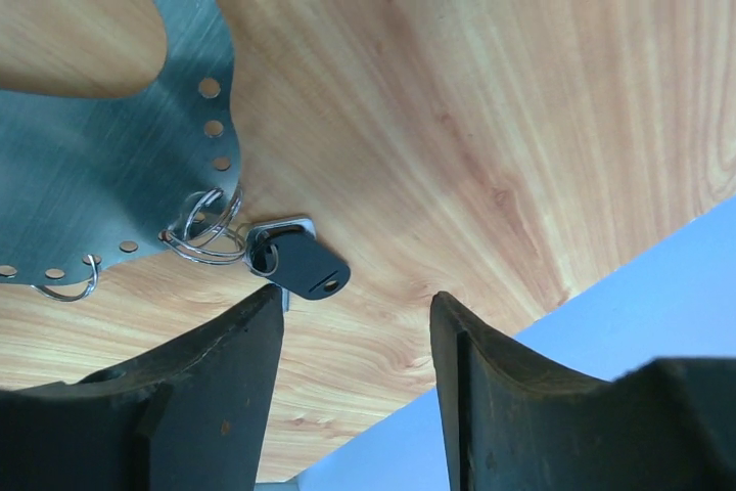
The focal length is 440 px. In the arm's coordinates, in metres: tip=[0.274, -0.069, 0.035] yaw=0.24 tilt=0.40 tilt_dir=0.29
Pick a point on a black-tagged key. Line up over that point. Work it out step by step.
Black-tagged key: pixel (306, 270)
Spot straight below the gripper: (336, 255)
Error right in the image ≈ -0.012 m
Error up in the image ≈ -0.002 m
Image right, in the arm's axes = (cos(yaw), sin(yaw)) = (cos(0.24), sin(0.24)) = (0.971, 0.238)
Image up, in the arm's axes = (-sin(yaw), cos(yaw)) = (-0.238, 0.971)
Move = error right * image right + error up * image up = -0.012 * (0.971, 0.238) + (-0.002) * (-0.238, 0.971) = (-0.011, -0.005) m
Target = tip + move = (0.274, -0.069) + (-0.011, -0.005) = (0.263, -0.074) m
Length of the move = sqrt((-0.011)^2 + (-0.005)^2) = 0.012 m
Lined up to begin with (within 0.02 m)? 0.012 < 0.02, so yes
